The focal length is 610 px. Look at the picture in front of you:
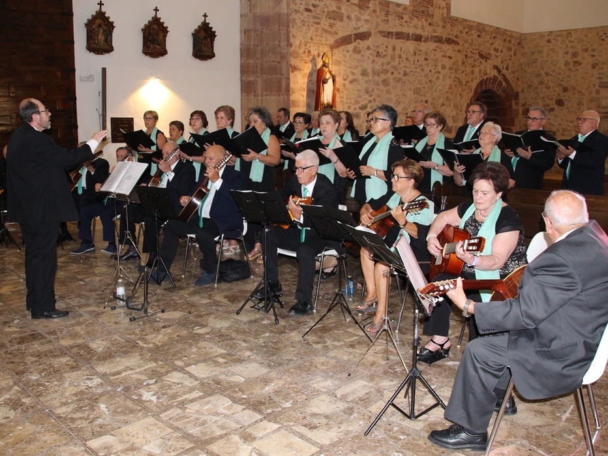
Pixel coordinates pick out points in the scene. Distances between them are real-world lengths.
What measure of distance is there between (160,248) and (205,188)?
98 centimetres

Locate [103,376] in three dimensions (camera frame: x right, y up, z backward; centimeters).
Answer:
(-141, -104, -427)

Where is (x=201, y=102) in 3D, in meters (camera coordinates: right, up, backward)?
(-2.01, 2.45, -11.88)

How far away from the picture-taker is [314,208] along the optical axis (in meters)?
4.67

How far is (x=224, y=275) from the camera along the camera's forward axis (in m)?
6.60

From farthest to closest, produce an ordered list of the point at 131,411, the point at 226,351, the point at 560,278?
the point at 226,351, the point at 131,411, the point at 560,278

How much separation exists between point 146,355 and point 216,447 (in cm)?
149

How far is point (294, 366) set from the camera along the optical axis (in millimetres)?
4427

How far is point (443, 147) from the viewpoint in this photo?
7182 millimetres

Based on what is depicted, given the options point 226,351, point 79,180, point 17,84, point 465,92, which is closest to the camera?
point 226,351

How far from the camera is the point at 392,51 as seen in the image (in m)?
14.6

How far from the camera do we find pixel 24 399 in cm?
393

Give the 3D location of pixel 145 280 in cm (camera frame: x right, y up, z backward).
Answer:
(-145, -48, -557)

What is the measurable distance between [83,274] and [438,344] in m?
4.19

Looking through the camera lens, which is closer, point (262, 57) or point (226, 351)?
point (226, 351)

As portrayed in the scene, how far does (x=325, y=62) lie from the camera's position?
1281 centimetres

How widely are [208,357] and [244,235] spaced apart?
2544 millimetres

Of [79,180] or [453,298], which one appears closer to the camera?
[453,298]

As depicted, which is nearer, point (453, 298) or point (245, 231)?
point (453, 298)

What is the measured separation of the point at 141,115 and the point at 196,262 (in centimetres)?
470

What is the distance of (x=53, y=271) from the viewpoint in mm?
5454

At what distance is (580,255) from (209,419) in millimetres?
2283

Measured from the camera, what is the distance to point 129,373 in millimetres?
4322
